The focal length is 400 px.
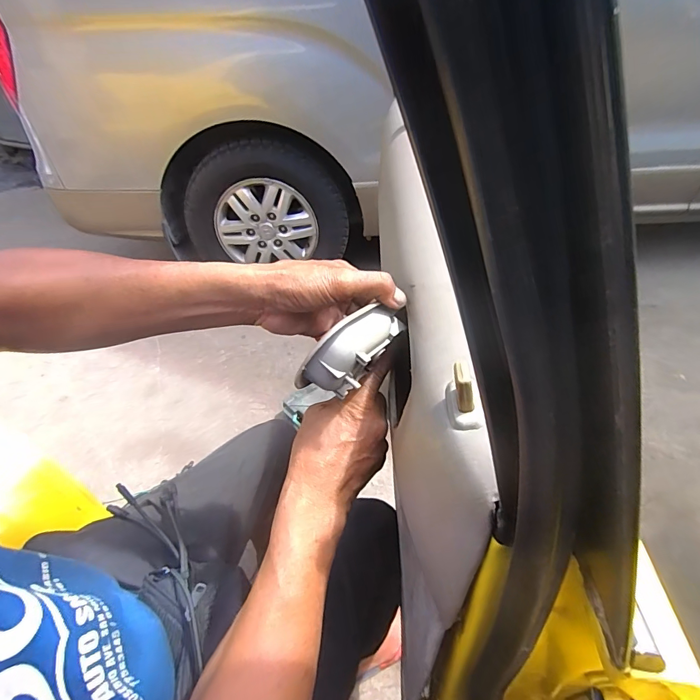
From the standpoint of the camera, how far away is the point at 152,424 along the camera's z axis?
4.307ft

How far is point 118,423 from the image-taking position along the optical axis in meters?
1.325

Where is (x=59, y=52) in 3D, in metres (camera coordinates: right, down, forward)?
(-0.970, -0.993, 1.341)

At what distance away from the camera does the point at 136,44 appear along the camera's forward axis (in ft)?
3.946

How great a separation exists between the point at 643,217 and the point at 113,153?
2.203 m

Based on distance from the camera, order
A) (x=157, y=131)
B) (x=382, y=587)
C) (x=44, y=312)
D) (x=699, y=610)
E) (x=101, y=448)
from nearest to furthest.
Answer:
(x=44, y=312) → (x=382, y=587) → (x=699, y=610) → (x=101, y=448) → (x=157, y=131)

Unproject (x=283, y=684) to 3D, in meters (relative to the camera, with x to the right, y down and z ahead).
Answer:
(-0.045, 0.229, 0.275)

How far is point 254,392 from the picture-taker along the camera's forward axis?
1397 millimetres

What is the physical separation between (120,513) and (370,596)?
1.140 feet

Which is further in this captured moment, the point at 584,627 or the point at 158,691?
the point at 158,691

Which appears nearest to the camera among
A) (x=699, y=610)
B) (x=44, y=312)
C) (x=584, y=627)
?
(x=584, y=627)

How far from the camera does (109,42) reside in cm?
120.7

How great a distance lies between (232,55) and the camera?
1348mm

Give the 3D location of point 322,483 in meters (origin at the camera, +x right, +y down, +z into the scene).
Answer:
(-0.023, 0.113, 0.340)

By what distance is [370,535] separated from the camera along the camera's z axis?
0.583 metres

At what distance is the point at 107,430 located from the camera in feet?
4.278

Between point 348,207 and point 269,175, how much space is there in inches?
12.45

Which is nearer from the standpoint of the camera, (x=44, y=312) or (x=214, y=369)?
(x=44, y=312)

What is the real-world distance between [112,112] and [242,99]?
1.764ft

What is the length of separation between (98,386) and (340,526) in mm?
1439

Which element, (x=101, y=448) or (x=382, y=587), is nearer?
(x=382, y=587)

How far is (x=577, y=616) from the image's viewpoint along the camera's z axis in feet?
0.730

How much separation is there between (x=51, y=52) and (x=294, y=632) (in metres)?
1.861
